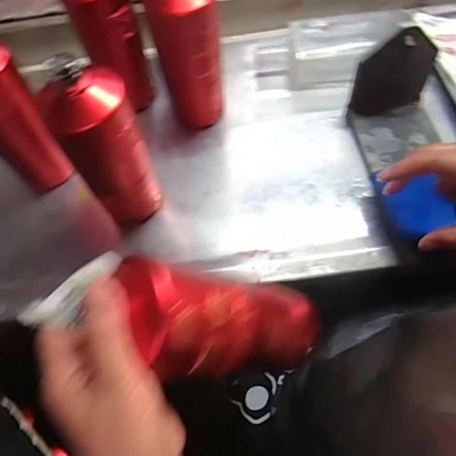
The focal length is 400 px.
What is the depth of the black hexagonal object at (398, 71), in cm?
50.4
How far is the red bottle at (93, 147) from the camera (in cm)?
43.4
